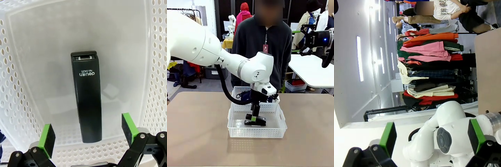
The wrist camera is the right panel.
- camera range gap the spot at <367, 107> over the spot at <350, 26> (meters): 0.59
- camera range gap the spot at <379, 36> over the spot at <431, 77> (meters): 3.23
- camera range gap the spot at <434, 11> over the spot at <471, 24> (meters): 0.38
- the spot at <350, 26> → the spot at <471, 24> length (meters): 2.48
